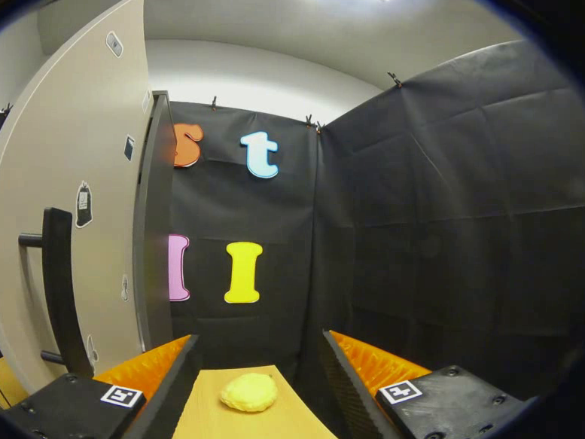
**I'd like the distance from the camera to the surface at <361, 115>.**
I'd estimate 89.9cm.

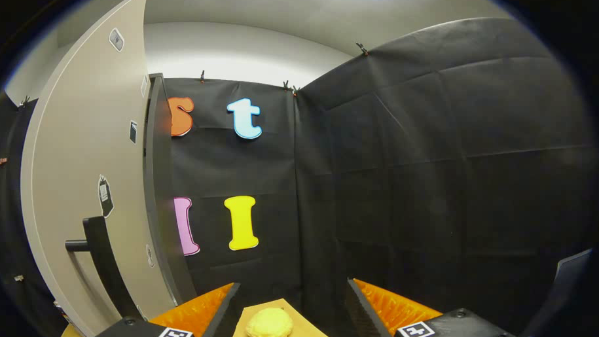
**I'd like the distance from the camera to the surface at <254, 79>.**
I'd estimate 114.5cm.

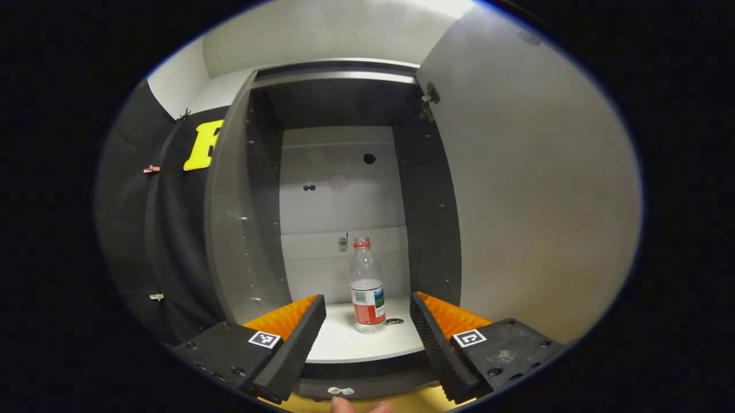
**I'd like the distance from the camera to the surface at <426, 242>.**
I'd estimate 38.3cm.

